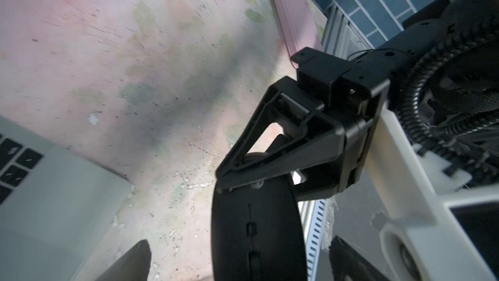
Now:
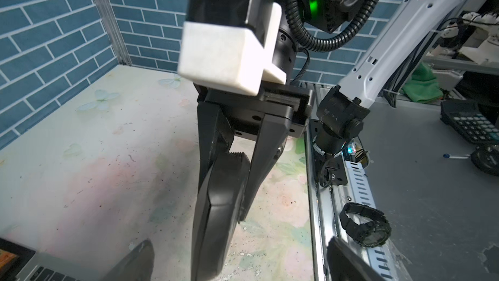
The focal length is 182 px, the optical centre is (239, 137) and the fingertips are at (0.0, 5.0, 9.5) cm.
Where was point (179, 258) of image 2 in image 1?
[156, 153]
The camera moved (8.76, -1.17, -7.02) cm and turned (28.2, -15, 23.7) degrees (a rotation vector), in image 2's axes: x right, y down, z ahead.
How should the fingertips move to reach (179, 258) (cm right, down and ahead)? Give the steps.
Match in image 1: (156, 153)
Lens distortion: small
Without the rotation = (156, 153) rotated by (-28.2, 15, -23.7) degrees = (231, 278)
Parallax in x = 231 - 179 = 52 px
Pixels from centre = 231 - 239 = -8 px
Depth = (focal length * move right - pixels from centre * move ahead) / parallax = (182 * 8.76 - (-8) * (-7.02)) / 52 = (1594.32 - 56.16) / 52 = 1538.16 / 52 = 29.6 cm
Right of the camera ~ -9.9 cm
Down from the camera ~ 18.2 cm
Offset = (right, down, depth) - fingertips = (-9.9, 18.2, 29.6) - (0.0, 5.0, 9.5) = (-9.9, 13.2, 20.1) cm
Between the fingers? no
